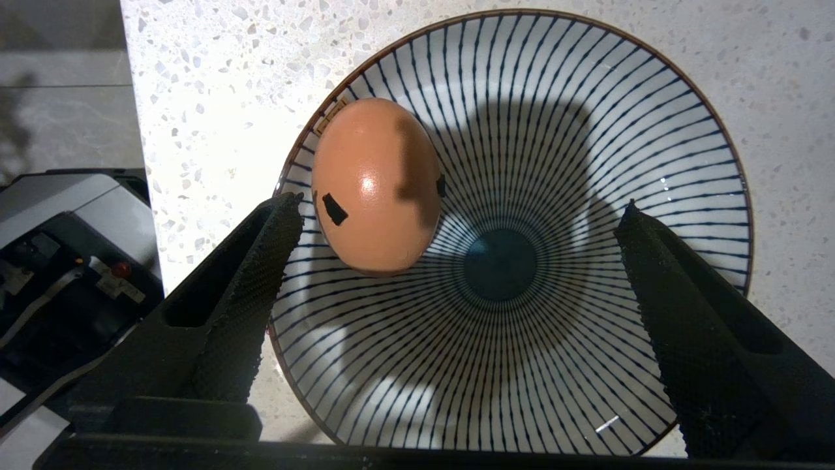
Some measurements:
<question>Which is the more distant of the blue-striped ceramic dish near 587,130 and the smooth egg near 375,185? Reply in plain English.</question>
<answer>The blue-striped ceramic dish is the farther one.</answer>
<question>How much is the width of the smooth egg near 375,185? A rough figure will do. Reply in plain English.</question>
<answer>0.04 meters or so.</answer>
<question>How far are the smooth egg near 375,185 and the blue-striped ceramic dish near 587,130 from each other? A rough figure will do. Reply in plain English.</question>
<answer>My estimate is 0.09 meters.</answer>
